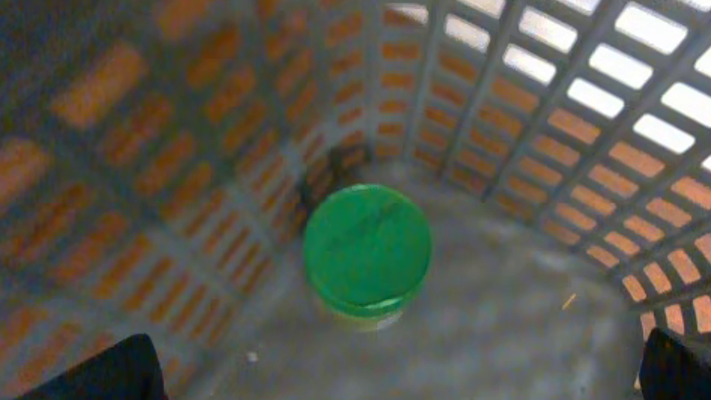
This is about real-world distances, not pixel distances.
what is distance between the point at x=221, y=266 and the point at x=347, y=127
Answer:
Approximately 11 centimetres
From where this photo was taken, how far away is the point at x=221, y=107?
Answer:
Approximately 19 centimetres
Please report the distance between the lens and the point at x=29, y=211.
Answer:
Approximately 14 centimetres
